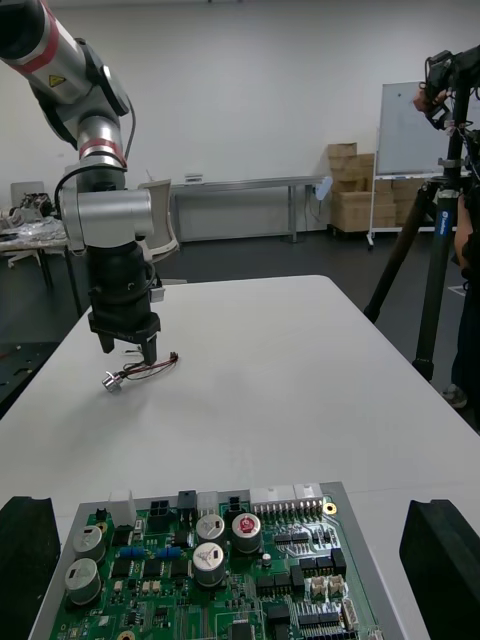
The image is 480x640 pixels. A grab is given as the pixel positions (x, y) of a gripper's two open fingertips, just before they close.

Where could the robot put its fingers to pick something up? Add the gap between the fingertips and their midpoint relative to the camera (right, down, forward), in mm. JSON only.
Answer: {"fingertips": [[42, 597], [127, 578]], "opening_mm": 48, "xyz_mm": [-86, 154, 225]}

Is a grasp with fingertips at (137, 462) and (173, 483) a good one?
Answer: No

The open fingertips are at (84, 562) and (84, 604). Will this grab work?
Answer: No

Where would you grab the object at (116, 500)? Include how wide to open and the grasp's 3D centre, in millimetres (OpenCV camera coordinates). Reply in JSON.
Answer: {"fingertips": [[104, 532], [142, 501]], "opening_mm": 31, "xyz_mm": [-75, 133, 266]}

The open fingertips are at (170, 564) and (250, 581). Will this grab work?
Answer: Yes

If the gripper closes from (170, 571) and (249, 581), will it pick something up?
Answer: Yes

